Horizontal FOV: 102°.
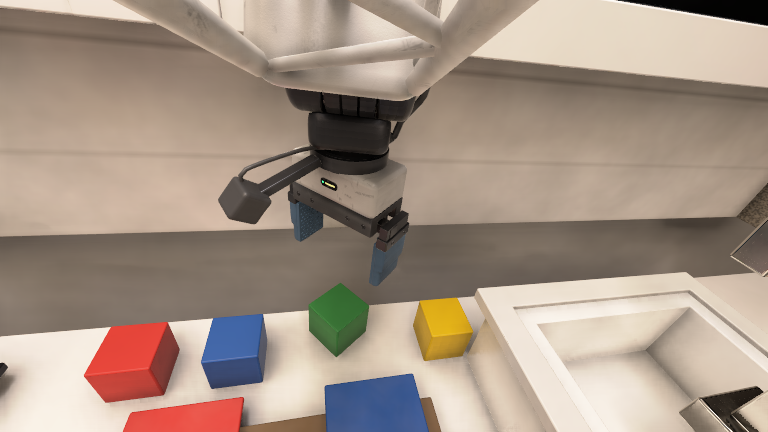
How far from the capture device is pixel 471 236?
759 mm

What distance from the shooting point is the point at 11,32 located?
0.292m

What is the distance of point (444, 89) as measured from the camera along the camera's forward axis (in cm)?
40.2

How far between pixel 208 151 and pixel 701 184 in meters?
0.860

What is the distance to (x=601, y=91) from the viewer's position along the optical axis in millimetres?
448

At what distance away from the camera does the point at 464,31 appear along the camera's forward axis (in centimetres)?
5.8

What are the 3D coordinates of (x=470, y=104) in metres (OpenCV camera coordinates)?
(0.116, -0.149, 0.421)

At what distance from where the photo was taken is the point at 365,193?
25.5 cm

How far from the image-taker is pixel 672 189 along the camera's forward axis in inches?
23.69

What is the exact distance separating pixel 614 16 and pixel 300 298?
743 mm

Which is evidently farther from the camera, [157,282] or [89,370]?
[157,282]

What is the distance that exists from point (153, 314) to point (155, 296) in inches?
2.41

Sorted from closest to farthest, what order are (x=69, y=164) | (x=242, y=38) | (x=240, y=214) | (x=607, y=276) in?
(x=242, y=38)
(x=240, y=214)
(x=69, y=164)
(x=607, y=276)

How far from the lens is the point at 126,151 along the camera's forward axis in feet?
1.218

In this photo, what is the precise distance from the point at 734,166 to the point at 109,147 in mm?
1010

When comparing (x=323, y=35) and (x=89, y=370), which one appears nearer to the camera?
(x=323, y=35)

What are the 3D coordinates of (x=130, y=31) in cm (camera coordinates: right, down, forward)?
(-24.8, -18.0, 30.8)

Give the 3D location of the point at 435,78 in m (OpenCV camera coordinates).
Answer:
(0.017, -0.044, 0.102)

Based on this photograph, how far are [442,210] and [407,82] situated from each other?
1.311 feet

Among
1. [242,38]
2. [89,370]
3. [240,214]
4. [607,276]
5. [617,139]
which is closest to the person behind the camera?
[242,38]

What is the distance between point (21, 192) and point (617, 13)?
0.680m

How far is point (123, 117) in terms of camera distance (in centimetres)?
35.0

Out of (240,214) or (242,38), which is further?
(240,214)
